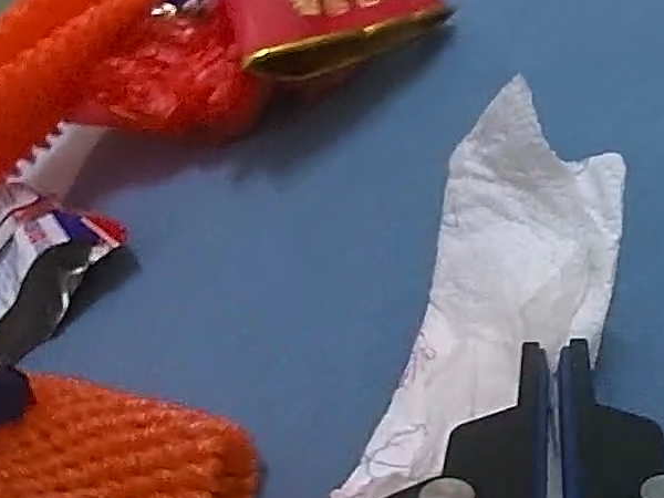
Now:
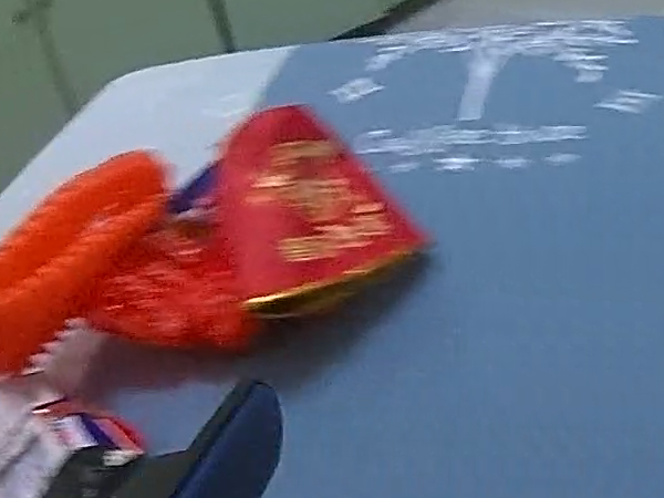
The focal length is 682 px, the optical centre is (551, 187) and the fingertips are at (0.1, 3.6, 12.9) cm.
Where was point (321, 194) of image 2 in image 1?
out of view
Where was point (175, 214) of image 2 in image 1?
[171, 4]
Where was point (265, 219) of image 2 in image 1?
out of view
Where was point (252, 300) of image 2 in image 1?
[255, 55]
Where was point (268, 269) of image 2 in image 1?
[272, 23]
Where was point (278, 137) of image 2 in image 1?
out of view
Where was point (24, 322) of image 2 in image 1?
[5, 116]
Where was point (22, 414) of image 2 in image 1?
out of view
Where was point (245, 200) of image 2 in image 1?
out of view
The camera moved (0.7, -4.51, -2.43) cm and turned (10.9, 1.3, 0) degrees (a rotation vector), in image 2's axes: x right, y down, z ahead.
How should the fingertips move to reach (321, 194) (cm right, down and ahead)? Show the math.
In image 1: out of view, so can't triangulate
Estimated depth ≈ 27.4 cm
Right of the camera ≈ -9.6 cm
Down from the camera ≈ 0.3 cm
Offset = (right, down, depth) − fingertips = (-9.6, 0.3, 27.4) − (0.1, 3.6, 12.9) = (-9.7, -3.3, 14.5) cm
Would closing now pinch that exact spot? no
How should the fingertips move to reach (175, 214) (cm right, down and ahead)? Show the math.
In image 1: (171, 4)
Lens distortion: too large to triangulate
Estimated depth ≈ 30.1 cm
Right of the camera ≈ -18.6 cm
Down from the camera ≈ 1.3 cm
Offset = (right, down, depth) − fingertips = (-18.6, 1.3, 30.1) − (0.1, 3.6, 12.9) = (-18.7, -2.3, 17.2) cm
Would closing now pinch that exact spot? no
